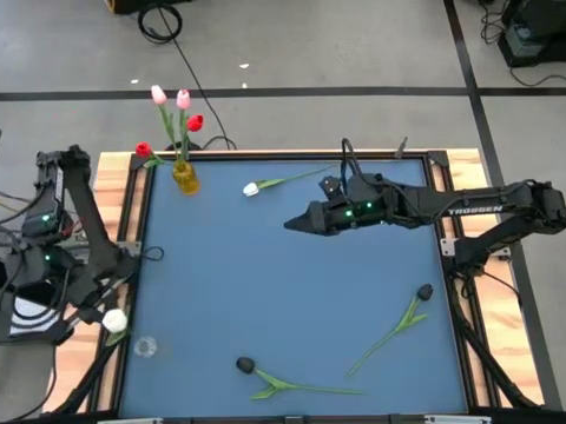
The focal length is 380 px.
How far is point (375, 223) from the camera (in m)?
0.733
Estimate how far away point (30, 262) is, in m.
0.576
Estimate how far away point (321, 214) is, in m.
0.684
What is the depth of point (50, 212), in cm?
67.1
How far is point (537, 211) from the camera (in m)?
0.653
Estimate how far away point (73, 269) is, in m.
0.657
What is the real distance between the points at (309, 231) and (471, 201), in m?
0.299
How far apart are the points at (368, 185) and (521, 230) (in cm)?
33.9
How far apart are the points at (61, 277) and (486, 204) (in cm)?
75.2
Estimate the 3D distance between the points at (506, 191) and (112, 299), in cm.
72.0
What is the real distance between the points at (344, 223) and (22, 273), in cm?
54.9
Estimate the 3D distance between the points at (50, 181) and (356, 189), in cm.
59.0
